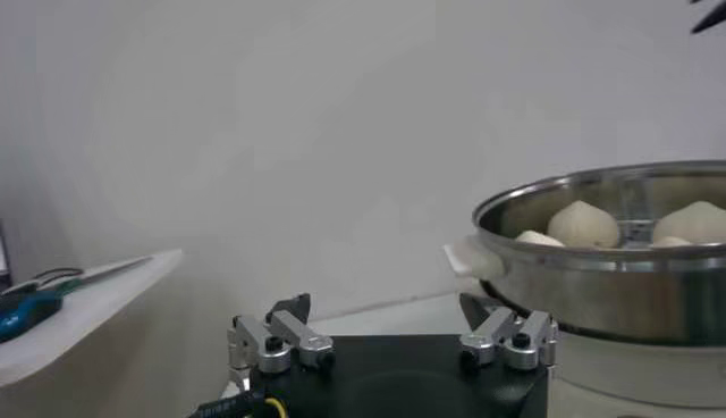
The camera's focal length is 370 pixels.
[request] Quick one: depth of the steamer at (613, 284), in metres?
[reply] 0.26
[request] How far into the scene is the surface at (689, 304), counting from the camera, in metres?
[reply] 0.25
[request] camera to the surface at (7, 178) distance pls
I need it in metres.
[reply] 0.68
[request] Judging from the image, how far is the steamer at (613, 284) from the surface at (107, 151), in metres?
[reply] 0.78
